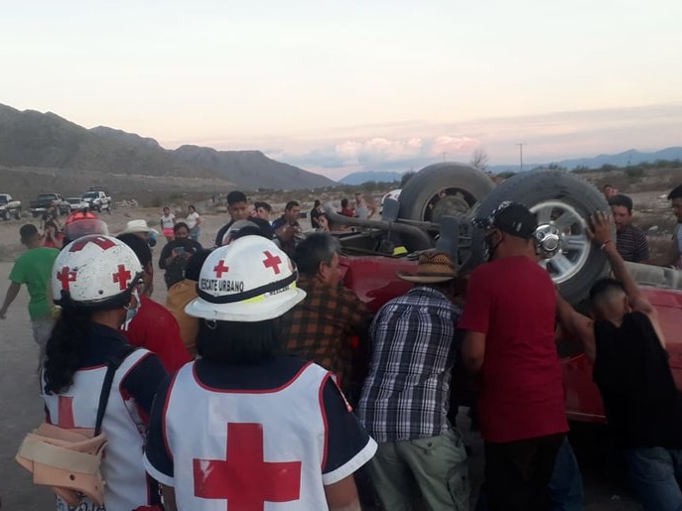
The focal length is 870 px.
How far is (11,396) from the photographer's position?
880 cm

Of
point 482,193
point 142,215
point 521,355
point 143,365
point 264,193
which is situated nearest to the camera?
point 143,365

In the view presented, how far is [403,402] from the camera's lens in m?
4.00

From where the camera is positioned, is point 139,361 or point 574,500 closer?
point 139,361

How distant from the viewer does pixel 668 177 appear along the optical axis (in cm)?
4764

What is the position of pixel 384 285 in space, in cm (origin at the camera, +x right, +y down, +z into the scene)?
(25, 17, 502)

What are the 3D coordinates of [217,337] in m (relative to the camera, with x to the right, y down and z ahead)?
(-0.31, 0.21, 2.17)

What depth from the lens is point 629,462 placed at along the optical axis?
3876mm

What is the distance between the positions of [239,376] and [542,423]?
2.02 meters

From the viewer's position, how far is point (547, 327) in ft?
12.5

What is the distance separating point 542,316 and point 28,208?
49826 millimetres

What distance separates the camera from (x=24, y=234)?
9152 millimetres

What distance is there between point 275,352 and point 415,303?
195 centimetres

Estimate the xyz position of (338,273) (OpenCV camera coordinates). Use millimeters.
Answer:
(-14, 92, 4350)

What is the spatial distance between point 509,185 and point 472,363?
61.4 inches

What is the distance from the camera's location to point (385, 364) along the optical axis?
404cm

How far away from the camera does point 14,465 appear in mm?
6616

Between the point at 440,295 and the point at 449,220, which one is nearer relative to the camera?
the point at 440,295

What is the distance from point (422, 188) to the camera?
6.61 meters

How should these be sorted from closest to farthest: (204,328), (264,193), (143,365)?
(204,328) < (143,365) < (264,193)

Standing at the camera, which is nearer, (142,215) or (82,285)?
(82,285)

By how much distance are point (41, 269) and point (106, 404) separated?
16.3 feet

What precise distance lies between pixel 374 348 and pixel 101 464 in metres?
1.70
